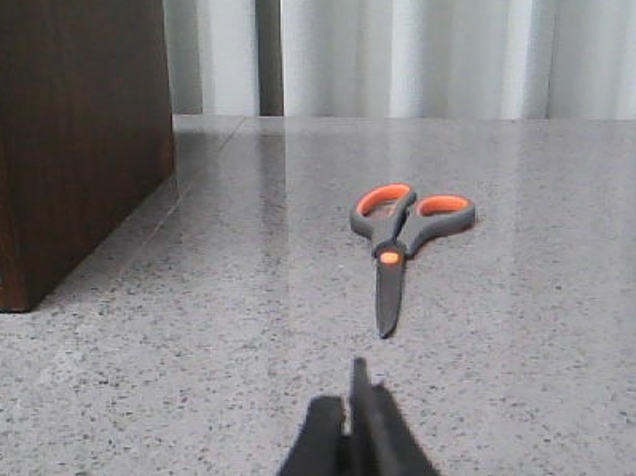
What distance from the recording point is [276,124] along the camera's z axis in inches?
30.24

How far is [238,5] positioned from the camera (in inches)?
29.95

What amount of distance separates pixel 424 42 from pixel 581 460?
1.798 ft

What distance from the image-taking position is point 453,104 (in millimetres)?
786

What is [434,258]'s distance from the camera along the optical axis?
1.472 ft

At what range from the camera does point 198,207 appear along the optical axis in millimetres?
534

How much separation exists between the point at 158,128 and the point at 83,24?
0.459 ft

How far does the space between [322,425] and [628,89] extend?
756 millimetres

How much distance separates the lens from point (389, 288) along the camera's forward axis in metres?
0.405

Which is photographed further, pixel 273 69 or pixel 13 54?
pixel 273 69

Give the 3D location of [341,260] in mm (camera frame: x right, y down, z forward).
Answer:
(14, 13, 447)

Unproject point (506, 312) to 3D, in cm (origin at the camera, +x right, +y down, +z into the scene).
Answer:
(9.2, 3.7, 38.3)

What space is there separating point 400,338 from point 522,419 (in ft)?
0.251

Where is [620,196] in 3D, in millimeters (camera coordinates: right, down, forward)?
(214, -29, 551)

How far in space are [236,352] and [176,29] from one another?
0.510 meters

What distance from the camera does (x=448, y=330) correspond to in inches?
14.48

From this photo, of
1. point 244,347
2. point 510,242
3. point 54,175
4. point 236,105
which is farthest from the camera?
point 236,105

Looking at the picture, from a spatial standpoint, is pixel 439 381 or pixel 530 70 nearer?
pixel 439 381

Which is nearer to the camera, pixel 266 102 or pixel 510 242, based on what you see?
pixel 510 242

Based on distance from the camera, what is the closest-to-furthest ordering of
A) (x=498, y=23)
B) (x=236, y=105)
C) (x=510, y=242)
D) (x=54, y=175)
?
(x=54, y=175), (x=510, y=242), (x=498, y=23), (x=236, y=105)

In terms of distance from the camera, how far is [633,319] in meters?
0.375

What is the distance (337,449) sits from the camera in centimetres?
9.4

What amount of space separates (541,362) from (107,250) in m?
0.255
